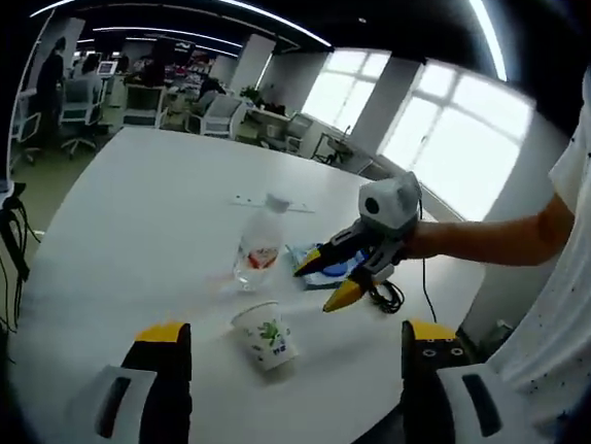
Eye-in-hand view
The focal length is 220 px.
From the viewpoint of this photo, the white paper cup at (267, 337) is 9.2 inches away.
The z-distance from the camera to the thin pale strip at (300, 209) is 27.0 inches.
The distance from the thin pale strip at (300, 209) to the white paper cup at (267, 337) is 19.2 inches.
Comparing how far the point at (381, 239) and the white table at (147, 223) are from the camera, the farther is the white table at (147, 223).
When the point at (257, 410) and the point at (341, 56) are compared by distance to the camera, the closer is the point at (257, 410).
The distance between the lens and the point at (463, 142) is 72.1 inches.
